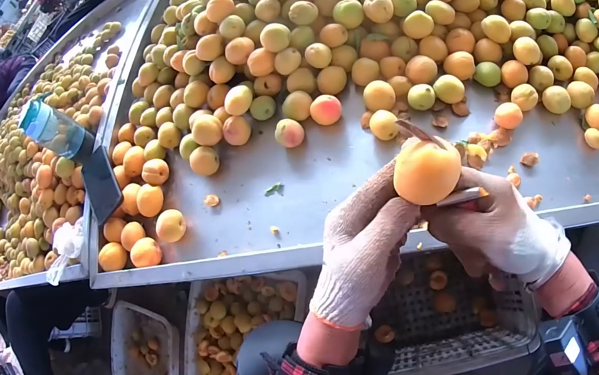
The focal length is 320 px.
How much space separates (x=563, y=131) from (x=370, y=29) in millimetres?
364

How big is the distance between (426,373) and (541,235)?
1.146 feet

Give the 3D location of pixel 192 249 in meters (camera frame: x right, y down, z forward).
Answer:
(-0.180, 0.094, 0.499)

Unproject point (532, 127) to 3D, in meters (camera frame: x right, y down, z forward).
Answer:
(0.353, -0.109, 0.399)

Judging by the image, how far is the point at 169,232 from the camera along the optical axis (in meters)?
0.481

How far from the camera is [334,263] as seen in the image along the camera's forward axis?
0.804ft

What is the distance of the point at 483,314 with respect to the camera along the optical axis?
2.077 feet

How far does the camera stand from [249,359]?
1.163ft

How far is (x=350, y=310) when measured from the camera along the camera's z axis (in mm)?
245

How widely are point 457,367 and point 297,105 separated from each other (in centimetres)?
48.9

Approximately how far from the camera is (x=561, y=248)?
0.195 metres

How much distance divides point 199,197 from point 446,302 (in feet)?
1.994

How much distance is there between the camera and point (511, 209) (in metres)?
0.202

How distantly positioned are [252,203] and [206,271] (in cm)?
12.4

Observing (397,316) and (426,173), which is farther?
(397,316)

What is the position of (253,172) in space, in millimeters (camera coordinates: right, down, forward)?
(-73, -24, 508)

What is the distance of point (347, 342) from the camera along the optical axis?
0.259m

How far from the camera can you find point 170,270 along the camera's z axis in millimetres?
436

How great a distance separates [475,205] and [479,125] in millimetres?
285
